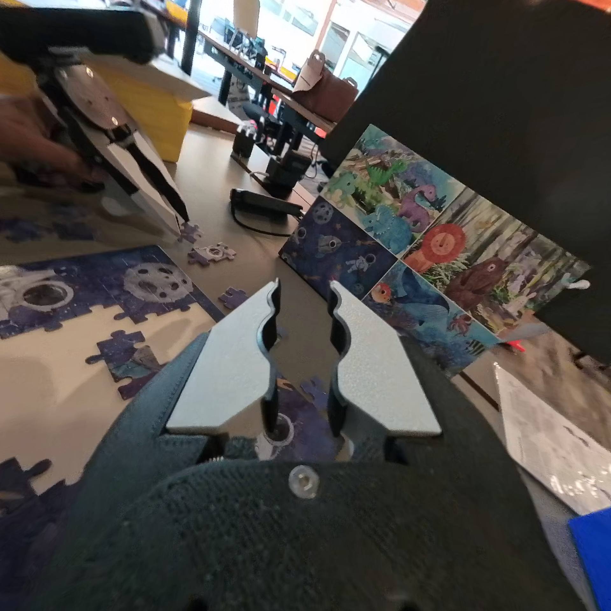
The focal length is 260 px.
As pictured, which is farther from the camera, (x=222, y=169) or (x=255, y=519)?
(x=222, y=169)

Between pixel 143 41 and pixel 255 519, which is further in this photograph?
pixel 143 41

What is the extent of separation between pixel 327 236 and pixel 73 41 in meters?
0.294

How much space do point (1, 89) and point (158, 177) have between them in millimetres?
202

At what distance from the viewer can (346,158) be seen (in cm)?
35.7

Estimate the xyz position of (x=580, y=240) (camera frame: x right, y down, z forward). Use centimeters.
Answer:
(31.3, -7.4, 29.1)

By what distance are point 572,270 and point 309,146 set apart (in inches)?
186.83

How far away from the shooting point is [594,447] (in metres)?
0.442

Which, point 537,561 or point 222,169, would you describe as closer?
point 537,561

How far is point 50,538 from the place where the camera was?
129 mm

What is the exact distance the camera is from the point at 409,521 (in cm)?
4.5

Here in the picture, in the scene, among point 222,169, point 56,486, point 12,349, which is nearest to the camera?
point 56,486

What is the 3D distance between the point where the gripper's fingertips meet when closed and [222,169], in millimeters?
522

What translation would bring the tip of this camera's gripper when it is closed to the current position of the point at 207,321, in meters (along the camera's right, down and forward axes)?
(-0.100, 0.031, 0.111)

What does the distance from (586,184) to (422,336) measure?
0.244 m

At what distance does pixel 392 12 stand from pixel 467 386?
642.5 cm

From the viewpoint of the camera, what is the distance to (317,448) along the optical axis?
223 millimetres

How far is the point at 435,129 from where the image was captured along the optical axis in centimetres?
34.1

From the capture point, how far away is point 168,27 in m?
2.888

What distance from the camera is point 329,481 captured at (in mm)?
50

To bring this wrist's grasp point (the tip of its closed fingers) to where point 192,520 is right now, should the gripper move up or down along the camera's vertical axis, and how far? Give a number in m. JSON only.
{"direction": "down", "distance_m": 0.052}

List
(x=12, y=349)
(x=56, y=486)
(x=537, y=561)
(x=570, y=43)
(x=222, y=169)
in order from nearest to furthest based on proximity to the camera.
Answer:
(x=537, y=561)
(x=56, y=486)
(x=12, y=349)
(x=570, y=43)
(x=222, y=169)

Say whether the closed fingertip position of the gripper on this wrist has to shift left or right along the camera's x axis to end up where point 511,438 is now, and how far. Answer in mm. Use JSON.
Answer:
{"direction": "right", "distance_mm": 284}

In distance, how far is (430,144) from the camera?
1.126 ft

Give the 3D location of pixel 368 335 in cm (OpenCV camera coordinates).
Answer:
(2.3, 1.1, 9.3)

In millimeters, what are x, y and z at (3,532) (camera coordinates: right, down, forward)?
(-146, 110, 124)

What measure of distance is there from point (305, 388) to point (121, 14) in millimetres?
338
